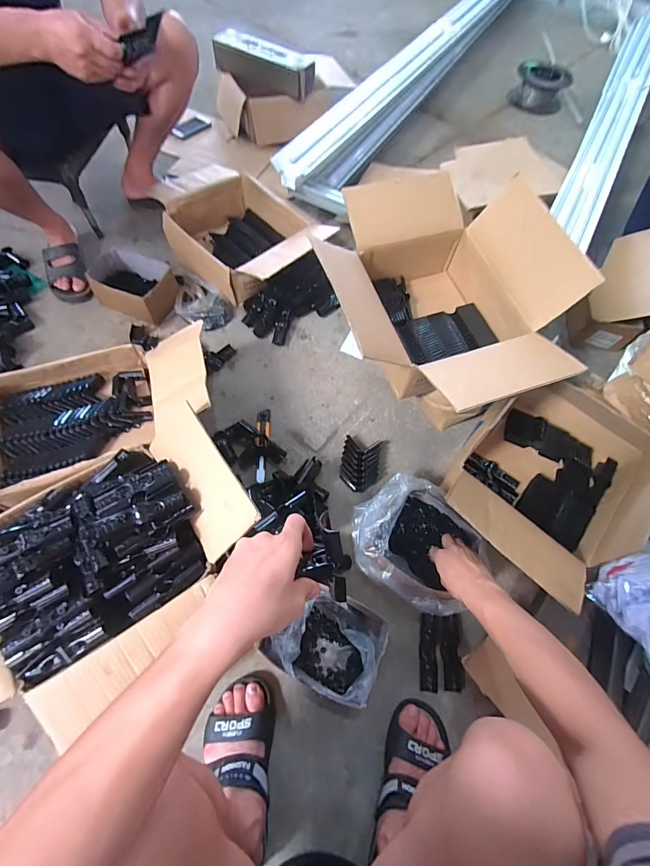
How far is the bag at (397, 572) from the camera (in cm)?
75.8
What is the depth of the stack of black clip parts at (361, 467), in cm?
88.0
